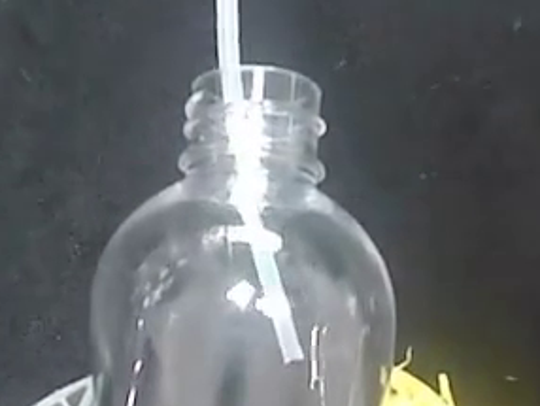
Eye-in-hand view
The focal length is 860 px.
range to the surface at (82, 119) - 5.9 inches.
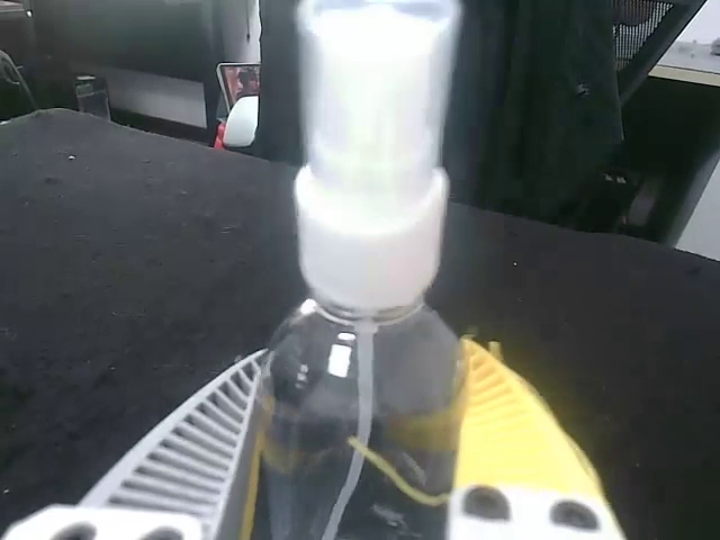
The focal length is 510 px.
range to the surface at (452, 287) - 11.4 inches.
